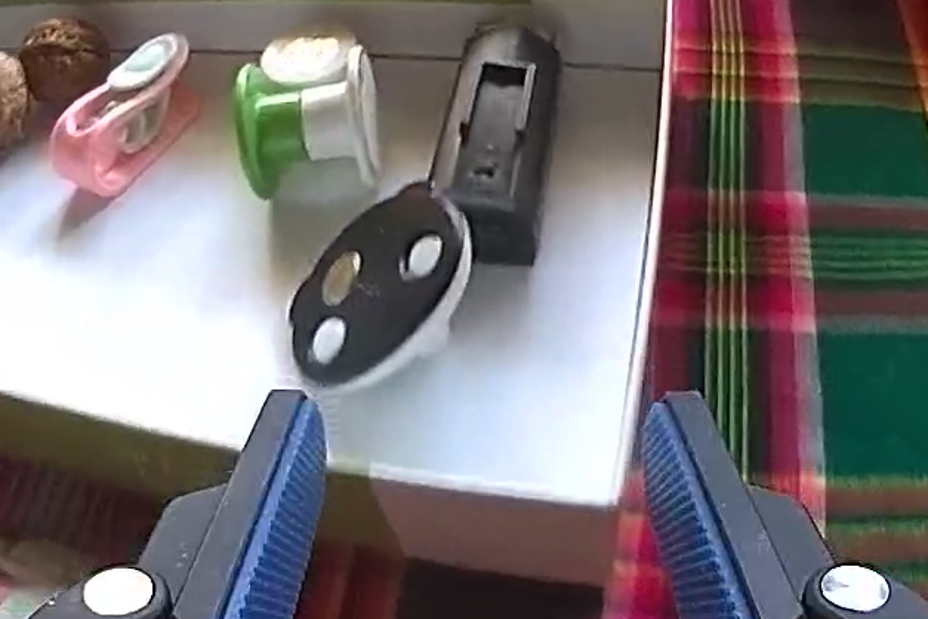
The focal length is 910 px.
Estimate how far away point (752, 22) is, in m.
0.258
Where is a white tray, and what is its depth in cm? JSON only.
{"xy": [603, 142], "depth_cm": 22.5}
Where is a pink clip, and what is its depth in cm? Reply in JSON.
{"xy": [122, 120], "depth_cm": 22.4}
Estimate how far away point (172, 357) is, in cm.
19.2
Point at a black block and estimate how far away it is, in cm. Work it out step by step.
Pixel: (499, 142)
Edges: (441, 135), (551, 151)
Size in the image = √((551 - 441)² + (151 - 135)²) = 111 px
Real size ≈ 2.5 cm
Distance from the camera = focal length · real size / size in the image = 910 · 2.5 / 111 = 20.5 cm
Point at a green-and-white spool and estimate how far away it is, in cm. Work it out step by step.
Pixel: (307, 120)
Edges: (232, 123), (377, 109)
Size in the image = √((377 - 232)² + (123 - 109)²) = 146 px
Real size ≈ 3.3 cm
Distance from the camera = focal length · real size / size in the image = 910 · 3.3 / 146 = 20.6 cm
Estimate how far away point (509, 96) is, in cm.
21.3
